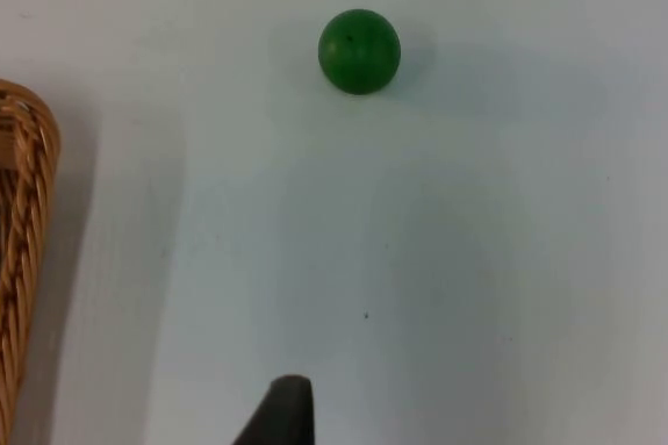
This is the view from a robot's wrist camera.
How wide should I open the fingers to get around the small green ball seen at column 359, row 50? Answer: 4.3 cm
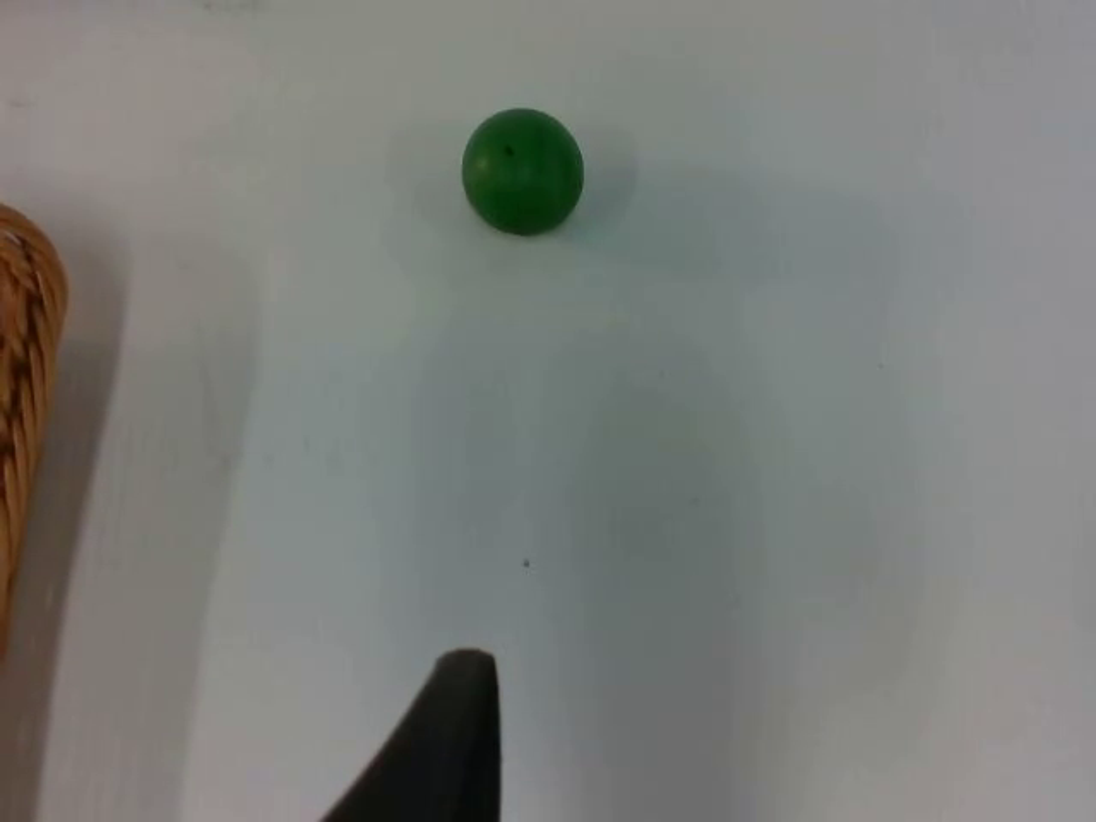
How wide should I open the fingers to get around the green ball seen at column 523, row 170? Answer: 4.3 cm
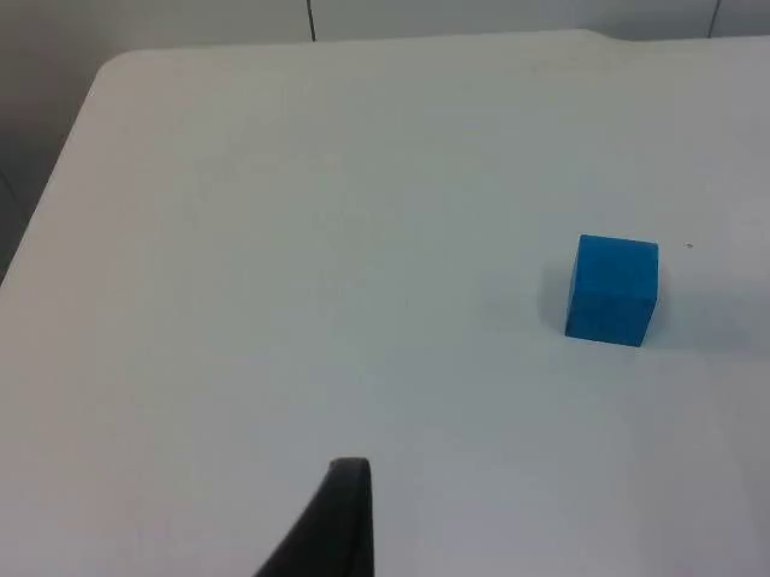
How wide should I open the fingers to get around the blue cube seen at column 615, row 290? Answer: 5.0 cm
